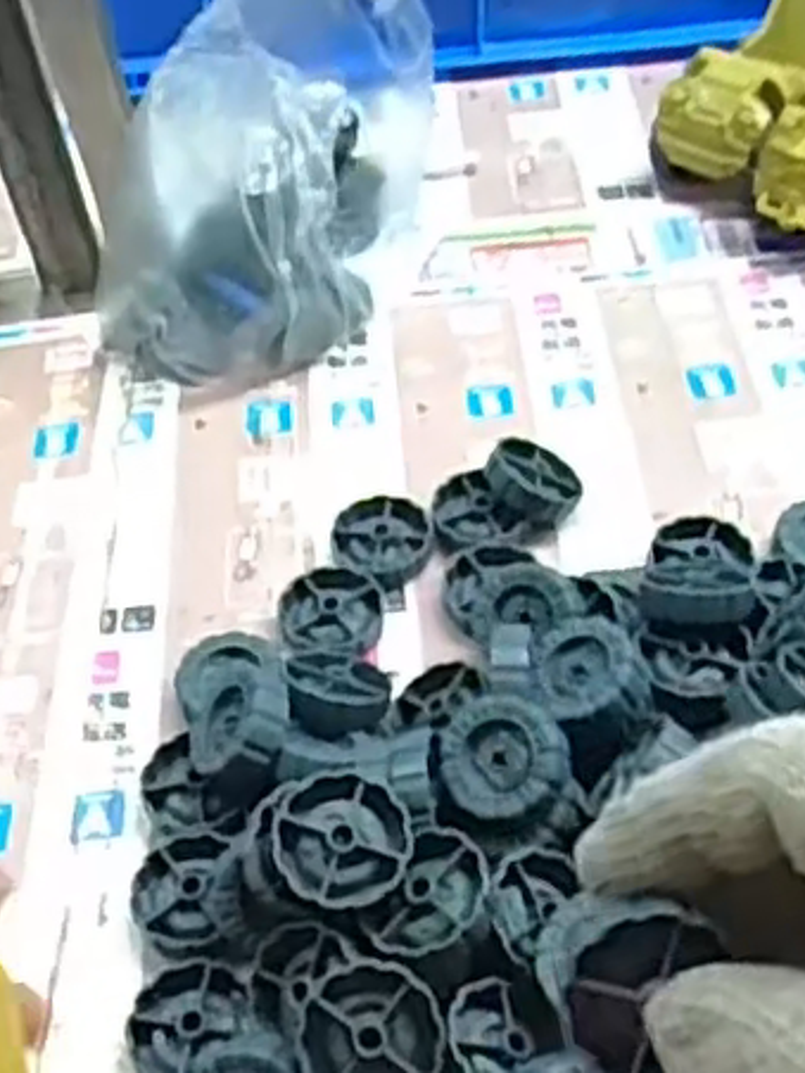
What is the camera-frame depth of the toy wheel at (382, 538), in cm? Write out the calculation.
Edge pixels: (331, 543), (433, 543)
Actual size parallel to the image plane ≈ 4.0 cm
Size in pixels = 433 − 331 = 102 px
Focal length ≈ 1380 px
Distance from the camera = focal length × actual size / size in pixels = 1380 × 4.0 / 102 = 54.1 cm
